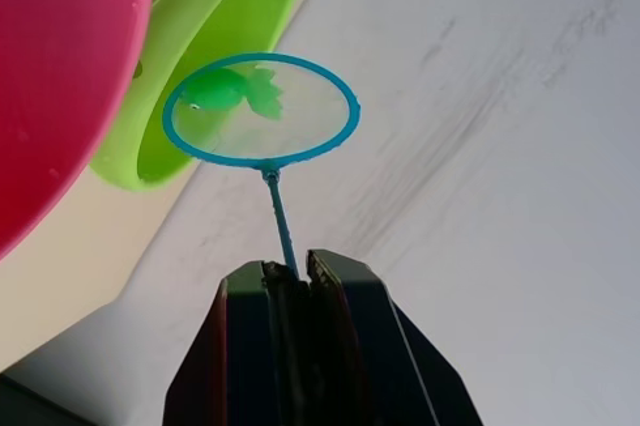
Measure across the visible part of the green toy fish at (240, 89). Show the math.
Real size ≈ 3.3 cm
Edges: (190, 83), (278, 95)
Size in pixels = √((278 - 190)² + (95 - 83)²) = 89 px
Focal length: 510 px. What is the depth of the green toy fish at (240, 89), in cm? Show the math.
Distance = focal length × real size / size in pixels = 510 × 3.3 / 89 = 18.9 cm
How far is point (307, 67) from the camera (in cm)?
20.2
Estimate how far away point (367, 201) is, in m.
0.639
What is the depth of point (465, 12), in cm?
56.2
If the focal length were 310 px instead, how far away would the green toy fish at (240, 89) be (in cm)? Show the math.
Distance = focal length × real size / size in pixels = 310 × 3.3 / 89 = 11.5 cm
